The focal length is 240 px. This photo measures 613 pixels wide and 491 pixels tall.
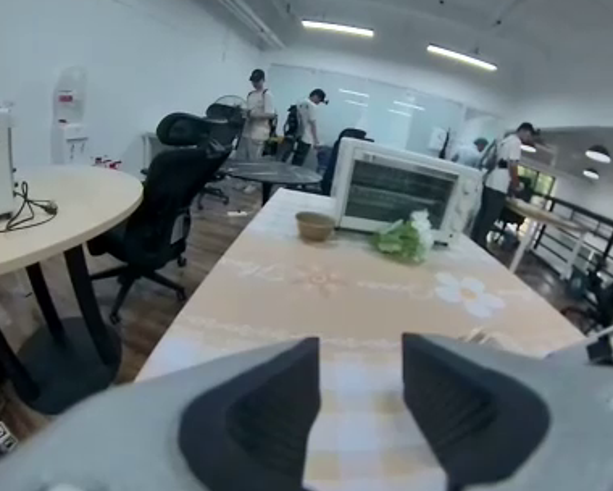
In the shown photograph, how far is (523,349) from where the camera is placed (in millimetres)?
317

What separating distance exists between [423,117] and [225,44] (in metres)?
3.96

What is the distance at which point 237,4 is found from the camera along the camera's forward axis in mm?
2493

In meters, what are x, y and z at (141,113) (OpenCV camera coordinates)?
(-2.114, -1.539, 2.551)

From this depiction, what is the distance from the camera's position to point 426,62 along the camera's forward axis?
362.4 centimetres

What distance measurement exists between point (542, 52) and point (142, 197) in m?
5.88

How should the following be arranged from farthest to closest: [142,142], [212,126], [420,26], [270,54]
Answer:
[270,54]
[420,26]
[142,142]
[212,126]

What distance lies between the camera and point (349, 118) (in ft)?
14.53

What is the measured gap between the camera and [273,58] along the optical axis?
428.3 cm

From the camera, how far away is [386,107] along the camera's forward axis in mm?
4182

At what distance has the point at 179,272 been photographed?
1.65 meters

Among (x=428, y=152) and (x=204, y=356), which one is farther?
(x=428, y=152)

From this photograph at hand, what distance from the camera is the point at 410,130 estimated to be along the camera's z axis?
423.0cm

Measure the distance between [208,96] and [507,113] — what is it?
5850mm

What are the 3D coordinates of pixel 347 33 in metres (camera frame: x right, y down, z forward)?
(0.663, -4.236, 3.753)

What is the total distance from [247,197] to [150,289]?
81.09 inches

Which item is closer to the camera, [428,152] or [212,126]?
[212,126]

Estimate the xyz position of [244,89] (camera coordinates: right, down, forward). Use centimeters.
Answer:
(-134.1, -304.3, 428.6)

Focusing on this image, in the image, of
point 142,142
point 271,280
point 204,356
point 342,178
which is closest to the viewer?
point 204,356

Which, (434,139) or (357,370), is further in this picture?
(434,139)

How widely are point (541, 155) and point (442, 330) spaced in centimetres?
585.8

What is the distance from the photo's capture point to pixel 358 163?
610mm

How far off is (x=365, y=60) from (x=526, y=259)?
4658mm
